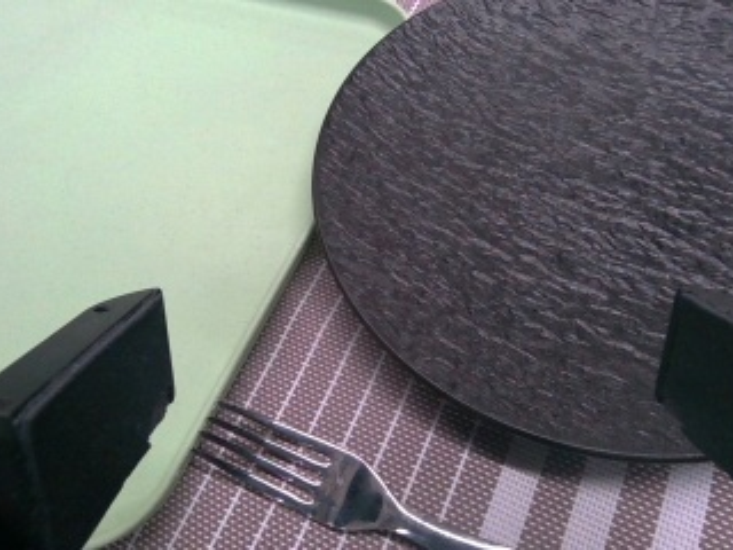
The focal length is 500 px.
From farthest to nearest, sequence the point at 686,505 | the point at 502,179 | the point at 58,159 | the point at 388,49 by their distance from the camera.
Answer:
the point at 58,159, the point at 388,49, the point at 502,179, the point at 686,505

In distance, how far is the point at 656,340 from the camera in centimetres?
15.9

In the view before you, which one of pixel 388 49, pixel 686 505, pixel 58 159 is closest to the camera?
pixel 686 505

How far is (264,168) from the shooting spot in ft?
0.74

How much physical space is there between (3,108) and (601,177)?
299 mm

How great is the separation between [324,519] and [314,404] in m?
0.04

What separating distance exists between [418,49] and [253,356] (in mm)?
148

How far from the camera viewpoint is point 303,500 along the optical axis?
16.4 centimetres

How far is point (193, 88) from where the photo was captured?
0.25 m

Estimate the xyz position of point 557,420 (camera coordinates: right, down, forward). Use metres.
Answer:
(0.056, 0.043, 0.146)

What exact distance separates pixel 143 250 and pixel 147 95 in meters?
0.09

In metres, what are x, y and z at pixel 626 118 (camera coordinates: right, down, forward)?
(0.103, -0.062, 0.197)

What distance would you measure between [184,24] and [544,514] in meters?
0.29

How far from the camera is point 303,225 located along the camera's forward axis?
208 mm

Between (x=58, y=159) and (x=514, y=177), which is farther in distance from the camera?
(x=58, y=159)

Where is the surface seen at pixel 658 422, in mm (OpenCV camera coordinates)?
(85, 43, 144)

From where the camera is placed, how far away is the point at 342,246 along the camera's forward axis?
178 mm

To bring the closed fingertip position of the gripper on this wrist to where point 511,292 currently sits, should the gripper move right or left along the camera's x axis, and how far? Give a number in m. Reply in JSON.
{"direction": "right", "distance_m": 0.041}

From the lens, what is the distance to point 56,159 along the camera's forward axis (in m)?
0.24

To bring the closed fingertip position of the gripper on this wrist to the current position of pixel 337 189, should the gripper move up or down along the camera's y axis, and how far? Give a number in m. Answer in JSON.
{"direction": "up", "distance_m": 0.041}

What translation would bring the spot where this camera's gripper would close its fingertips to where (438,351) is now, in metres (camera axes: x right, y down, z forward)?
(0.014, 0.016, 0.045)

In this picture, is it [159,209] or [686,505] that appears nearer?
[686,505]

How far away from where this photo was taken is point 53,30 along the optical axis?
0.29 metres

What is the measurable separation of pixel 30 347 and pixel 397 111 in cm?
17.6

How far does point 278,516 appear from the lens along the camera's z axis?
16.3 centimetres

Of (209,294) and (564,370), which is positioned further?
(209,294)

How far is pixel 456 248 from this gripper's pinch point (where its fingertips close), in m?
0.07
